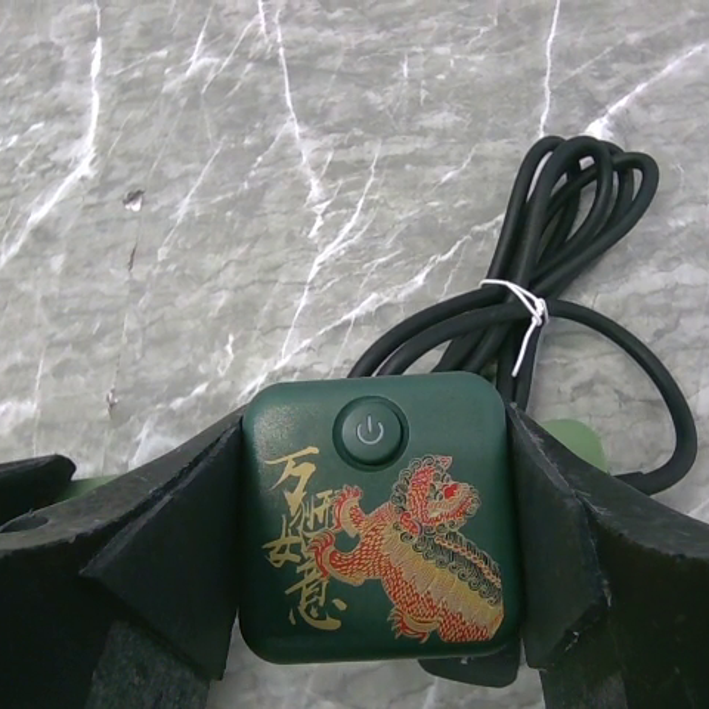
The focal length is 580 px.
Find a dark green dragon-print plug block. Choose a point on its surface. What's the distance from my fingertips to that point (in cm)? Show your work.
Where the fingertips would meet: pixel (378, 423), depth ≈ 14.9 cm
Dark green dragon-print plug block: pixel (380, 535), depth ≈ 11.1 cm
Ahead = object depth - fingertip depth = 11.1 - 14.9 = -3.8 cm
Right of the fingertips ≈ 0.2 cm
Down from the fingertips ≈ 1.7 cm
Straight-line distance = √(ahead² + right² + down²) = √((-3.8)² + 0.2² + 1.7²) = 4.2 cm
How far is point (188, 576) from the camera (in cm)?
9.8
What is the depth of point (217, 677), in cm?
11.4
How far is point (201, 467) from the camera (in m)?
0.105
